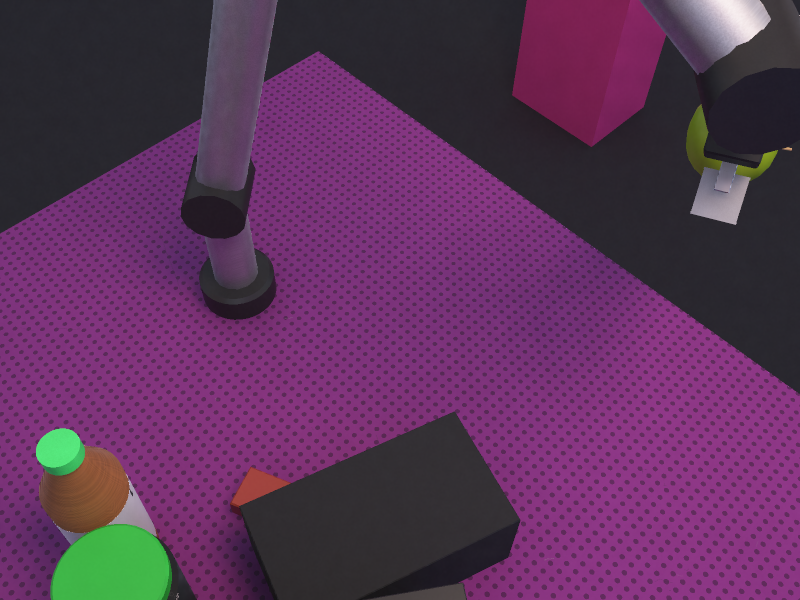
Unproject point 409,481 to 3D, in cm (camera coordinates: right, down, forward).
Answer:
(0.8, 14.9, 71.8)

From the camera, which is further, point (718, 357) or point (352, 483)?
point (718, 357)

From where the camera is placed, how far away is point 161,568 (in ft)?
2.053

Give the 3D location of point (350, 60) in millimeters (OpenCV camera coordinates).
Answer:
(-139, -672, 2463)

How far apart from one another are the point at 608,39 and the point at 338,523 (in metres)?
1.627

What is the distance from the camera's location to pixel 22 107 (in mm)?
2324

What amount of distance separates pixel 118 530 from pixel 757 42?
52.7 centimetres

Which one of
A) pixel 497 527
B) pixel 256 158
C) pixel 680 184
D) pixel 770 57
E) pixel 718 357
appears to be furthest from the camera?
pixel 680 184

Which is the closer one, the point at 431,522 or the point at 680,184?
the point at 431,522

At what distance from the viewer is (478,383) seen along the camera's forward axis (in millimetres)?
875

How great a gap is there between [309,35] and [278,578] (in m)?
2.102

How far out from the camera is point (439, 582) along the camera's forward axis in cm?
72.8

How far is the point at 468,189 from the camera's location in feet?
3.383

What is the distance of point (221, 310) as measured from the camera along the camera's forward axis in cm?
90.1

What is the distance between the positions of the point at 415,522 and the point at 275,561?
0.371ft

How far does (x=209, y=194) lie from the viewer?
0.770 m

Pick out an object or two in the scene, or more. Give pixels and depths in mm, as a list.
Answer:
- bottle (86, 487): 631 mm

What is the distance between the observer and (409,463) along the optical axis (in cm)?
72.8
